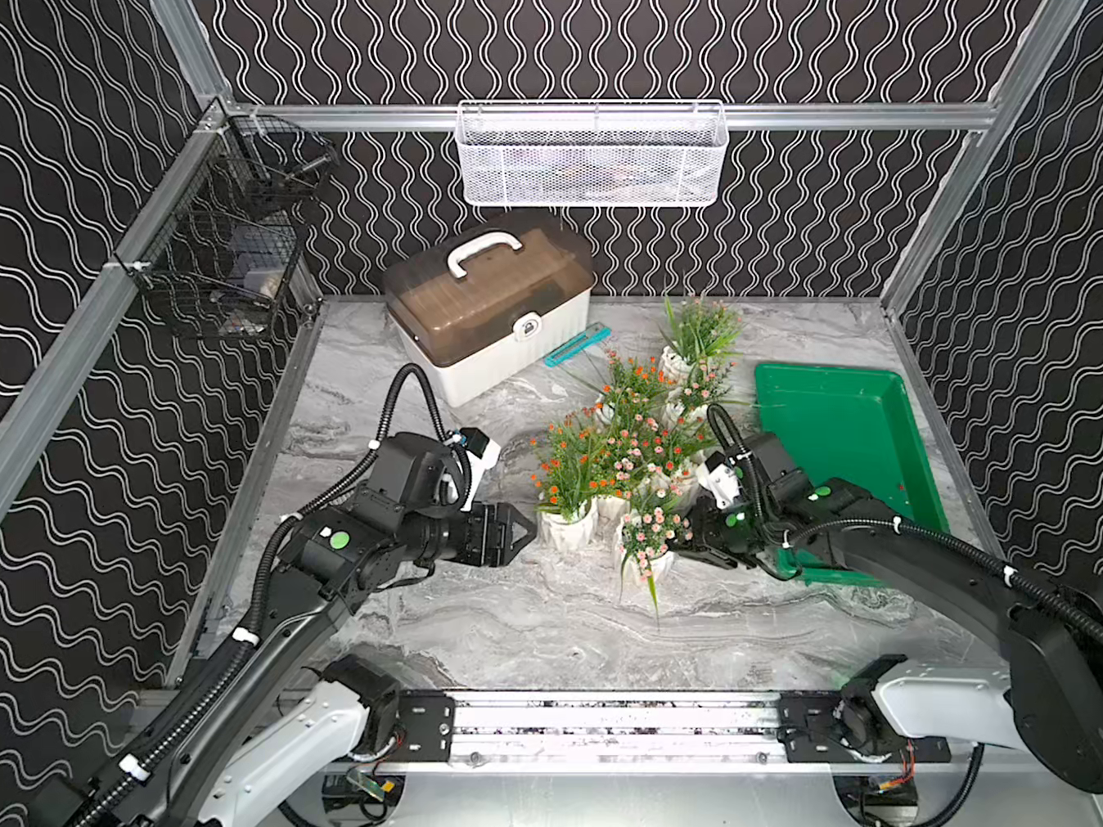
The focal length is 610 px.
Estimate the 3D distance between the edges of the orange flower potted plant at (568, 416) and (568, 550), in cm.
19.1
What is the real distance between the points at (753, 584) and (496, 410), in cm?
49.3
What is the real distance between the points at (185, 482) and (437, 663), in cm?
44.0
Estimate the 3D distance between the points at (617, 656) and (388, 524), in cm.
42.1
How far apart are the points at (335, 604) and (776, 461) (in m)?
0.473
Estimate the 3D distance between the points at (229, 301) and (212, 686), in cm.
54.3
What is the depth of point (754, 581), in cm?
87.7
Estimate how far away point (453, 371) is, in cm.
95.7
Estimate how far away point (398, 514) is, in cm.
56.1
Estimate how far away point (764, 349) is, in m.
1.151
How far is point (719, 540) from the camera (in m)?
0.752
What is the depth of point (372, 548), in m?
0.515
